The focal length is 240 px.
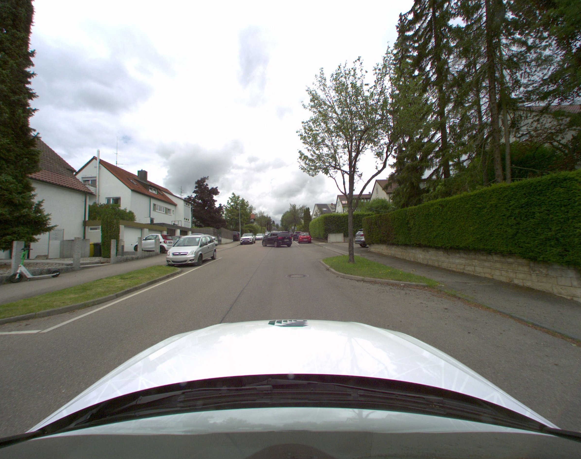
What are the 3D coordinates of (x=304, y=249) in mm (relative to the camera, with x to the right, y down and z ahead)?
(1203, 1714, 20568)

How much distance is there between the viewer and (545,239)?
16.9 ft

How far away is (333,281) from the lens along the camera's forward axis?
24.0 ft

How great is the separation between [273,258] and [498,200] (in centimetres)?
1050

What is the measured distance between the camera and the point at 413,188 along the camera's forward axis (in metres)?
13.5

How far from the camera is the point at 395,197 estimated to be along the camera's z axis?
15506 mm

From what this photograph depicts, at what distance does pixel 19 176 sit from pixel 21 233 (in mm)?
2383

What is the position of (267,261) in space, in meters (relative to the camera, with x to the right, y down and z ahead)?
(-1.24, 1.70, 12.77)

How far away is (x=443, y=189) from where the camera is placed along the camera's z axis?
10447 mm

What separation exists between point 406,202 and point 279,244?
13261 mm

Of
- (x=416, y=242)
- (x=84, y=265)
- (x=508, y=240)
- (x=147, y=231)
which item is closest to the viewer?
(x=508, y=240)

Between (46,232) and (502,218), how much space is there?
54.3 ft

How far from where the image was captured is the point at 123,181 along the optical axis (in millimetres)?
28823

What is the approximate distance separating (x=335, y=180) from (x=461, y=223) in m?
4.79

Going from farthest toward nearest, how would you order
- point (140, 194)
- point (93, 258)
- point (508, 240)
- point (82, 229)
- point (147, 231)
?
point (140, 194) > point (147, 231) > point (82, 229) > point (93, 258) > point (508, 240)

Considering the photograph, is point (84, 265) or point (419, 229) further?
point (84, 265)

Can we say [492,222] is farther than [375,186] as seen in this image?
No

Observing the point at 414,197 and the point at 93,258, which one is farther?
the point at 93,258

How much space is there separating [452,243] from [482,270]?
3.66 ft

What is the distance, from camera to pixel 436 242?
8.64 metres

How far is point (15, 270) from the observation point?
8.61 m

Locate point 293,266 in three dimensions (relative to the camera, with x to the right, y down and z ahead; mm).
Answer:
(133, 1629, 10646)

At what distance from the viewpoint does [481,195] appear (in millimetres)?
6578
